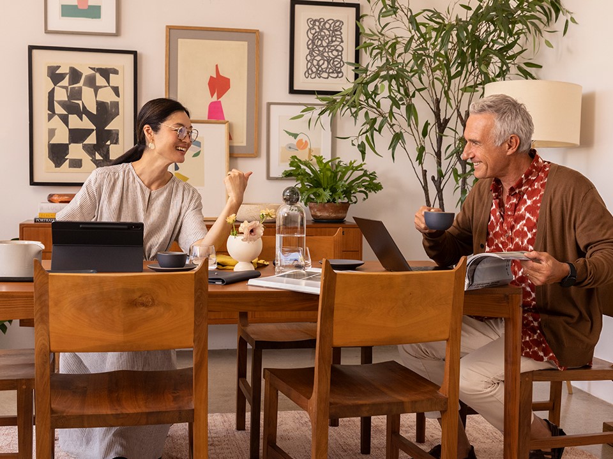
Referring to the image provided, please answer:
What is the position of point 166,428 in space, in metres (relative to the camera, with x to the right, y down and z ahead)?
(-0.52, 0.73, 2.56)

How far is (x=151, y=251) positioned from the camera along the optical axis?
9.07ft

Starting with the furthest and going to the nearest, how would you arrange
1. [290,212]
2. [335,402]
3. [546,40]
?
[546,40] → [290,212] → [335,402]

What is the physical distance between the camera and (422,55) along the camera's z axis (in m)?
4.09

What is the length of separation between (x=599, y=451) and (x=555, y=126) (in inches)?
63.1

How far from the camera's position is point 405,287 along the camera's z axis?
1.79m

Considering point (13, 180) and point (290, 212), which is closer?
point (290, 212)

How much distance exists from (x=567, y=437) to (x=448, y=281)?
31.9 inches

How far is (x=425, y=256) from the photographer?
4.98 m

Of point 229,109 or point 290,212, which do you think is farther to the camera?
point 229,109

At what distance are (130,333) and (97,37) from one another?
3.21m

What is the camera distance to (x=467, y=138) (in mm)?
2561

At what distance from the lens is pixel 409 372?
2.12 metres

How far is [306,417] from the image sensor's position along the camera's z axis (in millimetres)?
3174

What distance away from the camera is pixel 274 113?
4.60m

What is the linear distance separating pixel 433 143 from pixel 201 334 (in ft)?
11.1

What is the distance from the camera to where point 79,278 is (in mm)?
1604

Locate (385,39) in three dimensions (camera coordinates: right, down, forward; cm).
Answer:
(53, -128, 465)

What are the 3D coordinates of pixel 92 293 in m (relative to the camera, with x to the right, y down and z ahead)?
(-0.50, 0.15, 1.61)

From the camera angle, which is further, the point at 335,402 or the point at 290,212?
the point at 290,212

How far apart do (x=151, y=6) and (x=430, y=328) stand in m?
3.33

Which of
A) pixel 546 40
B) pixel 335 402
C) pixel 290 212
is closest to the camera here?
pixel 335 402

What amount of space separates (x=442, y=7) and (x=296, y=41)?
104 cm
